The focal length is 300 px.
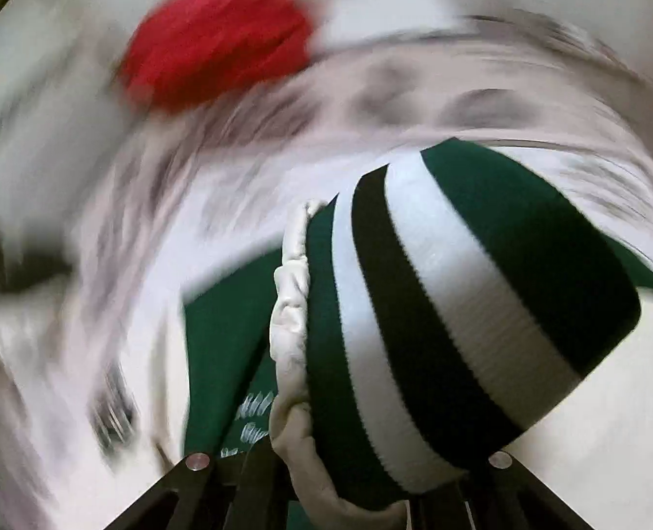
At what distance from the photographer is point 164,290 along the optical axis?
19.8 cm

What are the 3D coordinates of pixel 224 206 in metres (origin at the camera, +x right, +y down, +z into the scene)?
(-0.083, -0.049, 0.232)

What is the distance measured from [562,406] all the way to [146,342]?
0.245 meters

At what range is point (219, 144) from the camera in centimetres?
30.9

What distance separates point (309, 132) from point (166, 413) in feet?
0.847

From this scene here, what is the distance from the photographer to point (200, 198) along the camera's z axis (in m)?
0.250

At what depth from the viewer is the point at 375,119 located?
0.257m

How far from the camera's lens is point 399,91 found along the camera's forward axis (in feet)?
0.941

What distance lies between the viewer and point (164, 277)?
0.206 m

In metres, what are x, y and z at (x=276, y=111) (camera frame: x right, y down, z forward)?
(-0.061, -0.183, 0.321)

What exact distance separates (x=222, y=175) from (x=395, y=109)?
17.6 centimetres

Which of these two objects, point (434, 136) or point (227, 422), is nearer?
point (227, 422)

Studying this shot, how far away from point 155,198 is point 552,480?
1.270ft

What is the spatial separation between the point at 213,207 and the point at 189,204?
0.034 m

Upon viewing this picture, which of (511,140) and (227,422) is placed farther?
(511,140)

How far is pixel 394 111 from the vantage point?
0.850ft

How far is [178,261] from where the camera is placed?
0.210 metres

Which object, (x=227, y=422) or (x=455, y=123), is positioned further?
(x=455, y=123)

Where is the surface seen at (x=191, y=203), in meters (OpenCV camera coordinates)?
(-0.123, -0.058, 0.251)

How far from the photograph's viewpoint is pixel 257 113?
13.23 inches

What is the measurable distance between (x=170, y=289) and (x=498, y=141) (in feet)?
0.922
